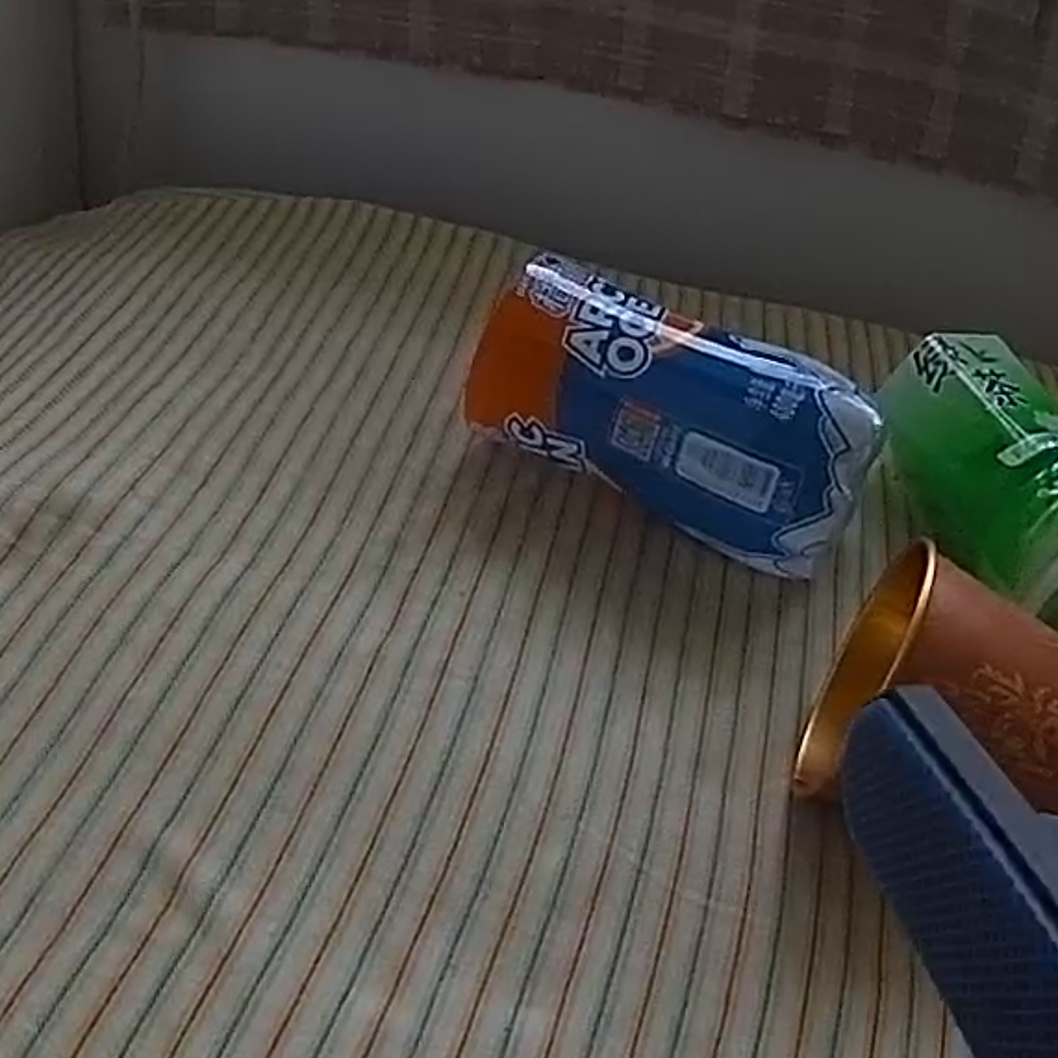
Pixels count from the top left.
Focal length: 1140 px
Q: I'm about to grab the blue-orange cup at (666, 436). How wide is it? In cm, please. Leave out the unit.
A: 5.5
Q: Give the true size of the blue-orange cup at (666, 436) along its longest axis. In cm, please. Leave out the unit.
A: 12.5
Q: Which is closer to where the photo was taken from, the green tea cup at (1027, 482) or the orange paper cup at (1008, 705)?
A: orange paper cup
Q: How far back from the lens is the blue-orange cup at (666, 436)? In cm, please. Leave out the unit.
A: 32.9
